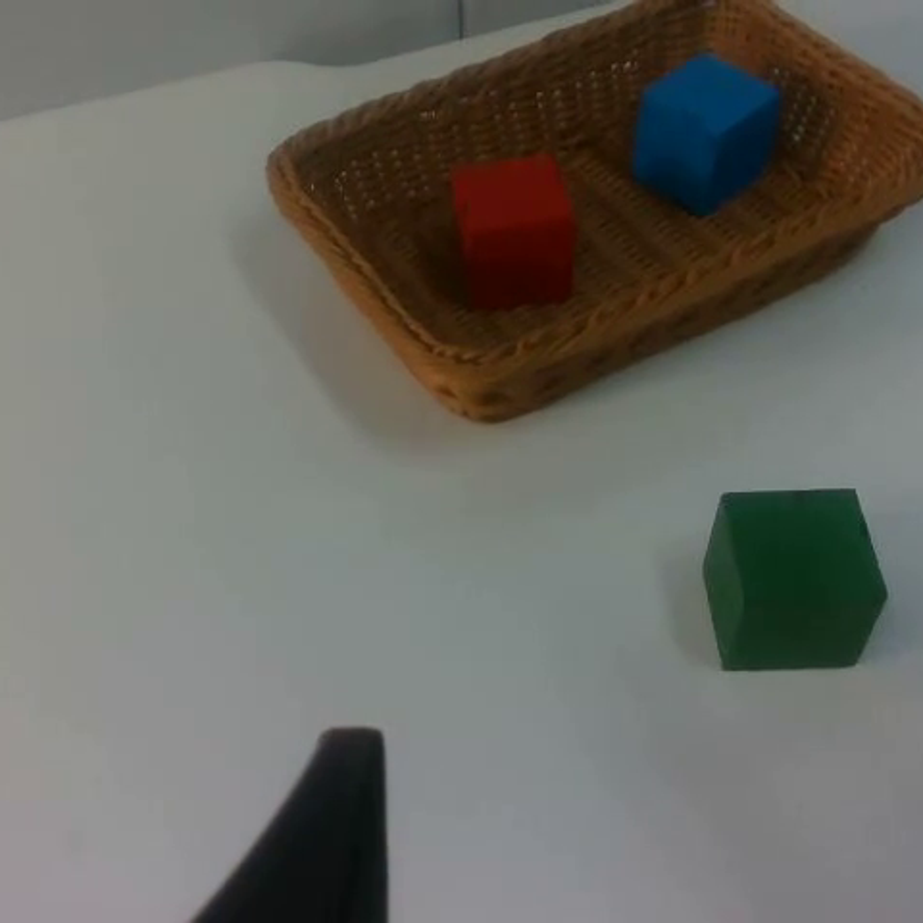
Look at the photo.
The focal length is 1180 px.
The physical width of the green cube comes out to 7 centimetres.
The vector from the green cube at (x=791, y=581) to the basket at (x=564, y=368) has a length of 14 centimetres.
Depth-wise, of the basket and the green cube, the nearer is the green cube.
